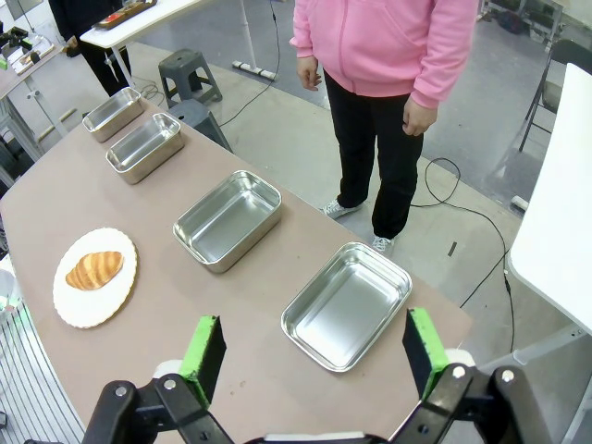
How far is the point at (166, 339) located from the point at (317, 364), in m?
About 0.256 metres, straight-line.
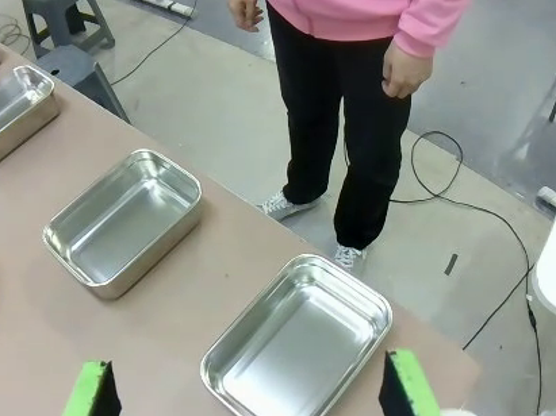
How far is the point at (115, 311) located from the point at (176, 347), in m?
About 0.089 metres, straight-line.
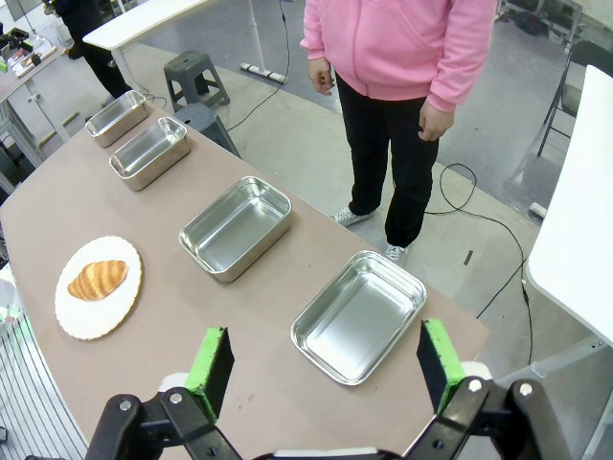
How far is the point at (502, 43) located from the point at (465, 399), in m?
About 3.629 metres, straight-line.
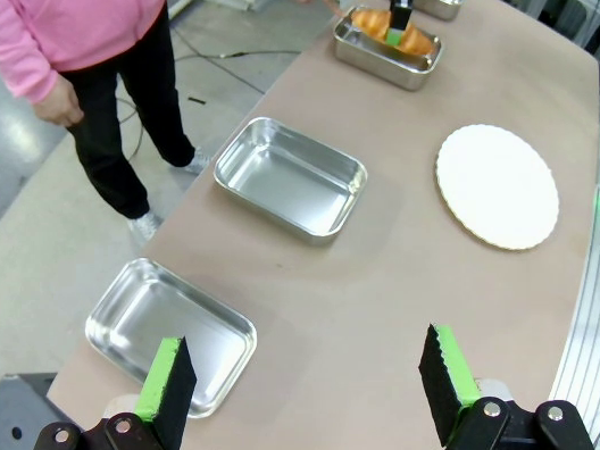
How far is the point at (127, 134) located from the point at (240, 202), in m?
About 1.365 metres, straight-line.
